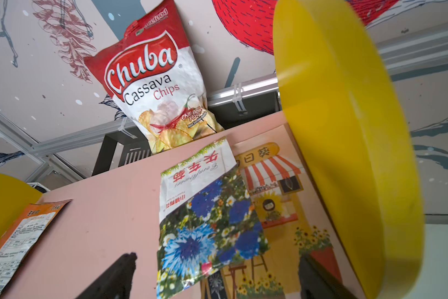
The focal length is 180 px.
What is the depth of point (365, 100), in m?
0.06
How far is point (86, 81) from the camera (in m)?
0.43
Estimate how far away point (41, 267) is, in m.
0.24
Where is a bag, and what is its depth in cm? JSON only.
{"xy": [146, 70], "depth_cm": 29.2}
